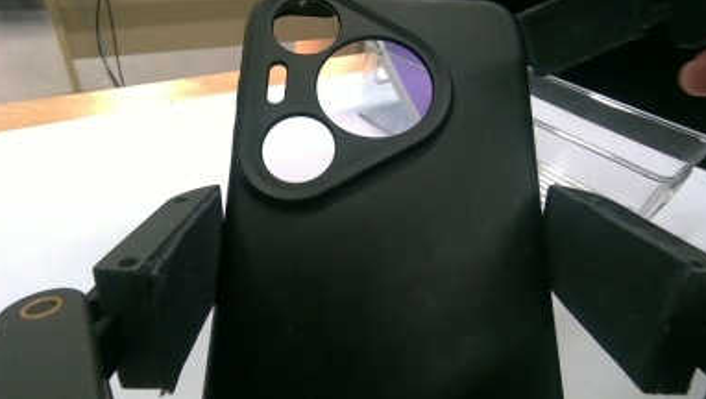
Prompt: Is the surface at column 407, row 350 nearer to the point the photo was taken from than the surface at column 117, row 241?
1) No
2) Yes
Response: 2

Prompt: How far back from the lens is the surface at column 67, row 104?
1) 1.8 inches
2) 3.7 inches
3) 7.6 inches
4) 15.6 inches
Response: 4

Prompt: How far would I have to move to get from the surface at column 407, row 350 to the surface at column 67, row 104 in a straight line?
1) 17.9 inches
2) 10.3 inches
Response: 1

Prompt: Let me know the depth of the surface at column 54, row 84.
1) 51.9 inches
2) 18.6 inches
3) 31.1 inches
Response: 1

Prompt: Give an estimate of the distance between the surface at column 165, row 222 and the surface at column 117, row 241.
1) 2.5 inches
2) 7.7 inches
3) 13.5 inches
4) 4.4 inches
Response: 2

